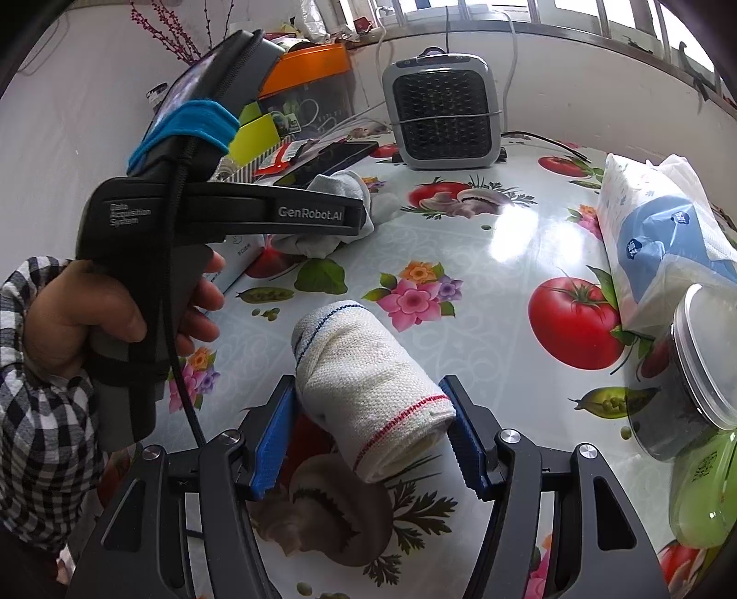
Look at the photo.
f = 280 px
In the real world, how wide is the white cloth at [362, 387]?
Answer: ~4.5cm
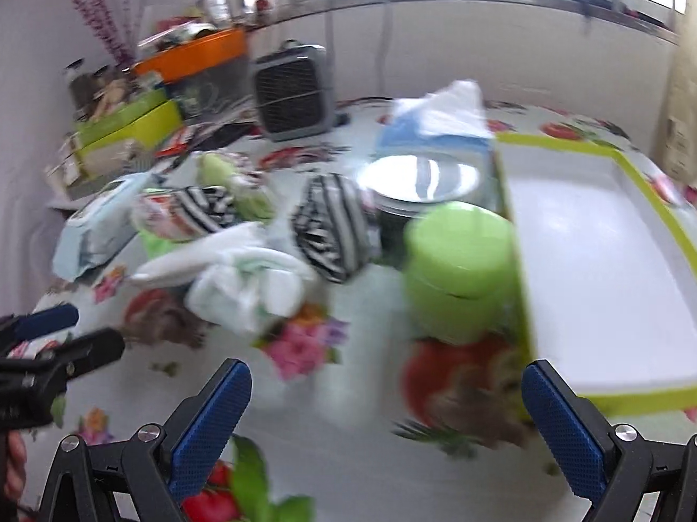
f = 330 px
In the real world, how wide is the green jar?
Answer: ~5.5cm
